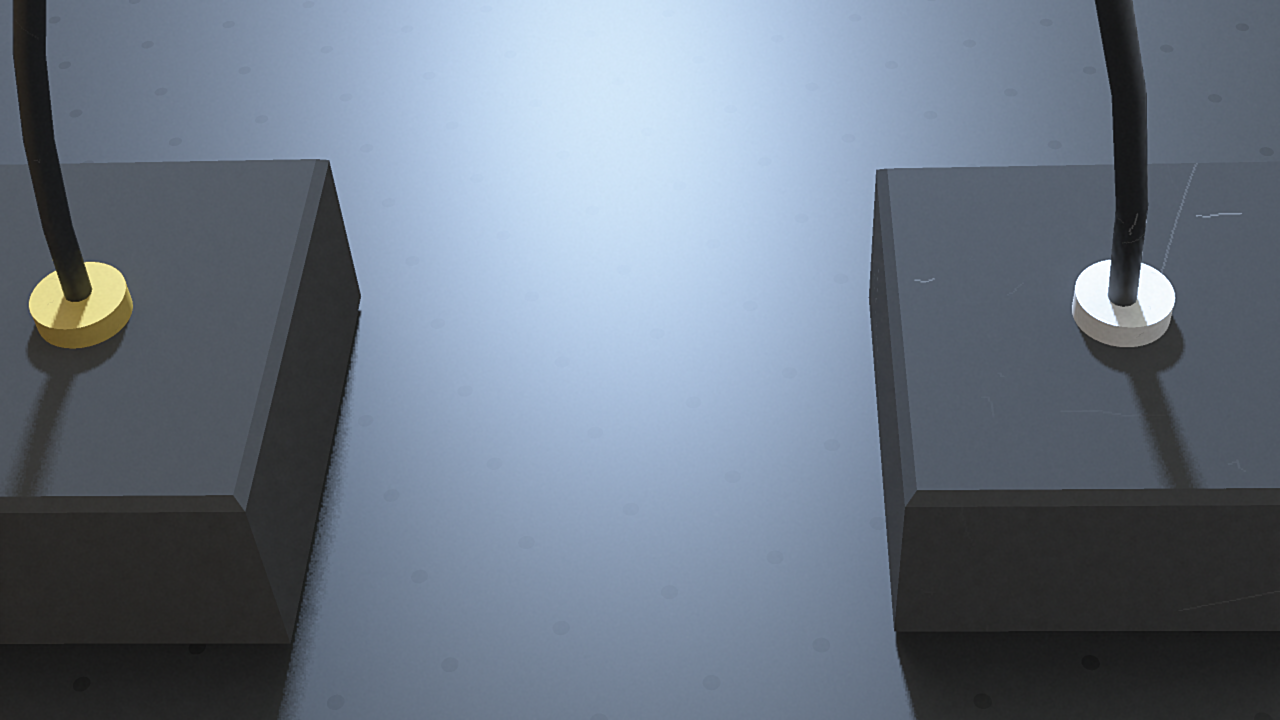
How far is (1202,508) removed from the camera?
0.958ft

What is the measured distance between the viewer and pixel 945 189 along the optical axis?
34.5cm

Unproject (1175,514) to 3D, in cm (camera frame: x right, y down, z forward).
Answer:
(8.9, 2.6, 29.4)

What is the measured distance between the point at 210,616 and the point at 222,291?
6.0cm

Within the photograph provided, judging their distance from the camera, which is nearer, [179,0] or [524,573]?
[524,573]

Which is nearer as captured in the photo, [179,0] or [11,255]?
[11,255]

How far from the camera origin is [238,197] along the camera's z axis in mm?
350

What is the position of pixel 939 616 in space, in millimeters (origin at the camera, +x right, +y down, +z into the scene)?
(54, 46, 317)

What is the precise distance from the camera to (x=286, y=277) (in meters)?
0.334

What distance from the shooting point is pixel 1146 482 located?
0.293 meters

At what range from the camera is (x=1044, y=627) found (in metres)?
0.318

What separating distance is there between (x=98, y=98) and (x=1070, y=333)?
25.6 centimetres

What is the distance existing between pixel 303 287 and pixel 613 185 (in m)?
0.098

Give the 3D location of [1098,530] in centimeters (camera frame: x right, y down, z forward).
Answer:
(7.7, 2.9, 29.7)

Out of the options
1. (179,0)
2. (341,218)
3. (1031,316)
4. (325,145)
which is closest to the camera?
(1031,316)

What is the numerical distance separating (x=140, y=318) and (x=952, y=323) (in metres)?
0.149

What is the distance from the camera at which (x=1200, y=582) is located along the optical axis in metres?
0.307

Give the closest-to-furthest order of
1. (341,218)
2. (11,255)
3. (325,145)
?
(11,255)
(341,218)
(325,145)

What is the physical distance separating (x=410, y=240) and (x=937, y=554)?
0.510 feet

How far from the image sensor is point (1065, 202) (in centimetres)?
34.1

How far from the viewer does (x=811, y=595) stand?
0.330 meters

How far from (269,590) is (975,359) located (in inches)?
5.19
